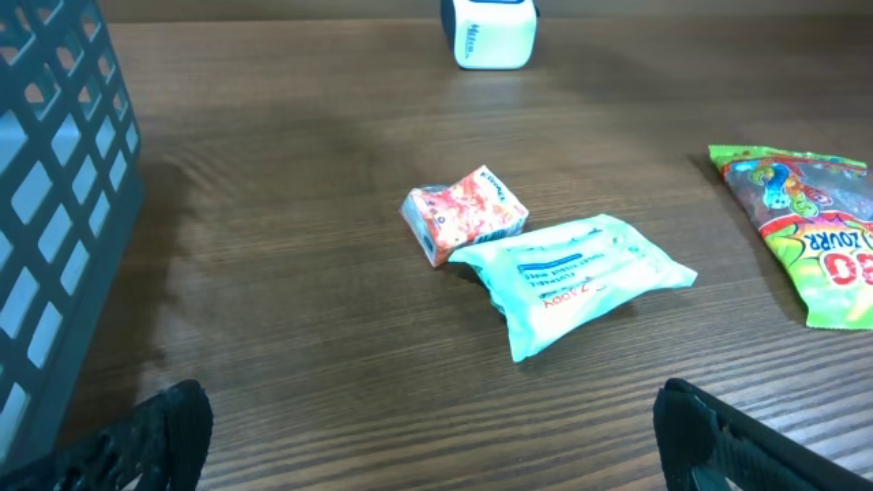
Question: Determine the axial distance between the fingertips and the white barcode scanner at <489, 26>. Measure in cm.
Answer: 44 cm

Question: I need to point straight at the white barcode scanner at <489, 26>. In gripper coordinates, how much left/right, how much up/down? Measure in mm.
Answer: 53 mm to the right / 76 mm up

